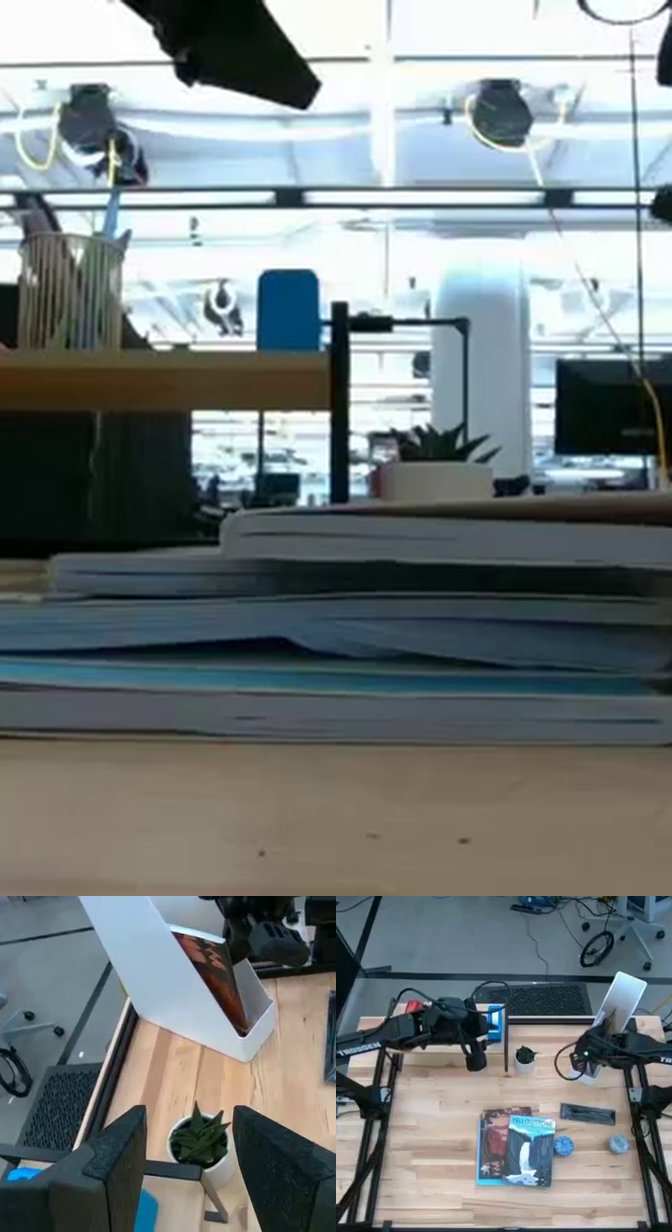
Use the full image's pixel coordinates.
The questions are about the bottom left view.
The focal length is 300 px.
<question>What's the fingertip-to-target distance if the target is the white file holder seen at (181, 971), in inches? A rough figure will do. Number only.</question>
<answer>13</answer>
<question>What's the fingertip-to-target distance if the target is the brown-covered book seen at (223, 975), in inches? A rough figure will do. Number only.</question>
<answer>12</answer>
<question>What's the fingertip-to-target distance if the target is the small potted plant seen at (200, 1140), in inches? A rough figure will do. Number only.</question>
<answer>10</answer>
